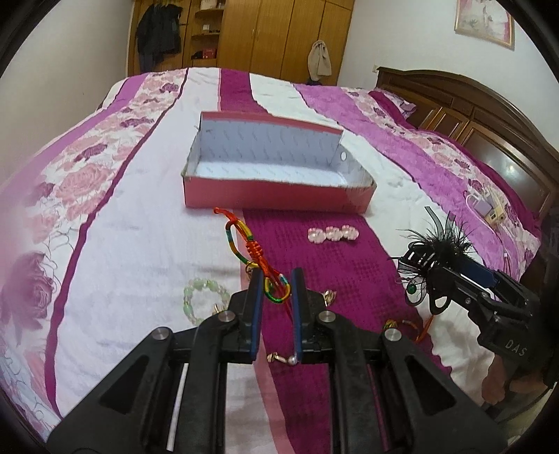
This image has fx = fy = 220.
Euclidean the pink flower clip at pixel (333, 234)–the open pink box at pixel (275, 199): 8.2 cm
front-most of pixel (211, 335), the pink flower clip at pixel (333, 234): Pixel (211, 335)
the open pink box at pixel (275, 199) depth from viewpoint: 26.3 cm
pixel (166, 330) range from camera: 6.1 cm
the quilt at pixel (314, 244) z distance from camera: 24.1 cm
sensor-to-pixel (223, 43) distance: 175.6 cm
